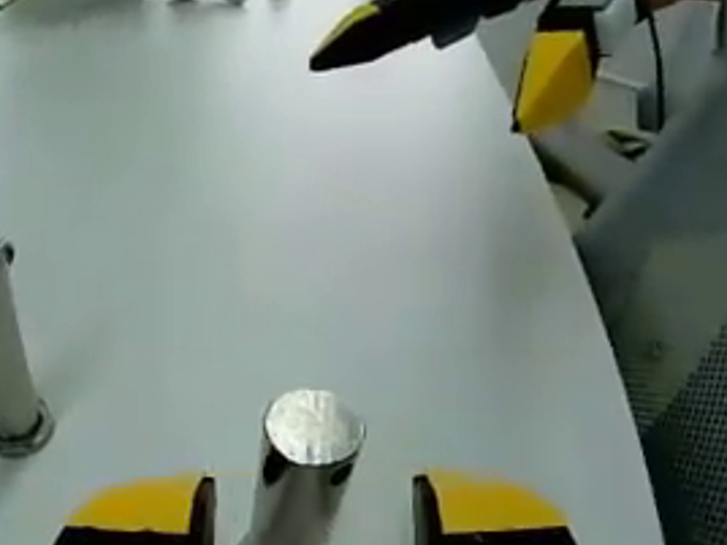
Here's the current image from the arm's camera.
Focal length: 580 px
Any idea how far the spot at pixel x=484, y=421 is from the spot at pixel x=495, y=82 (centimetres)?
Around 53.8cm.
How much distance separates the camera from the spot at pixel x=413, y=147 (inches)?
Depth: 16.3in.
